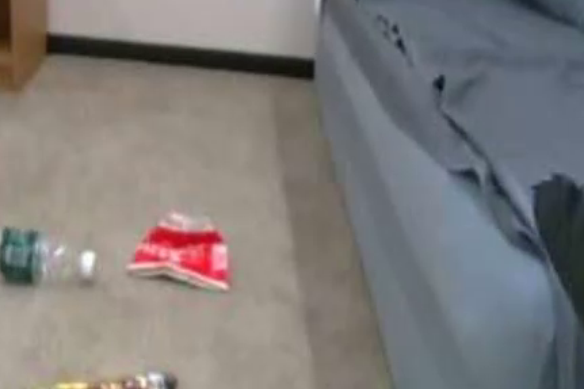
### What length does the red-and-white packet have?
0.150 m.

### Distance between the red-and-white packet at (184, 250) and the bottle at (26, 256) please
0.263 m.

